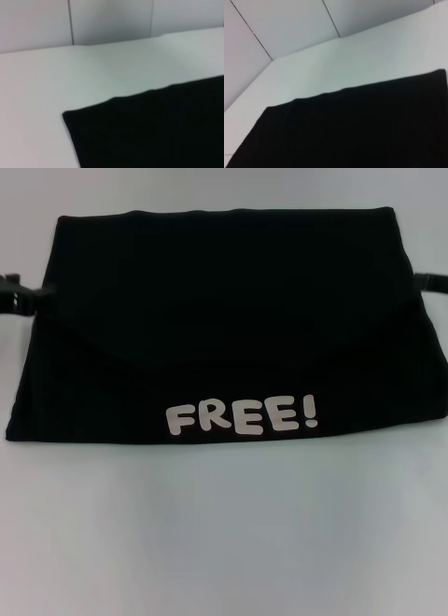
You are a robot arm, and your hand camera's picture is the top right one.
Question: Could you work out the distance between pixel (386, 137) and the shirt at (356, 125)? (Unit: mm) No need to be exact.
Answer: 75 mm

Question: Along the viewing direction, how far away is the shirt at (356, 125)? (Unit: mm) No need to be exact.
Answer: 437 mm

Question: Between pixel (307, 95) and pixel (401, 5), which is nearer the lens?
Answer: Pixel (307, 95)

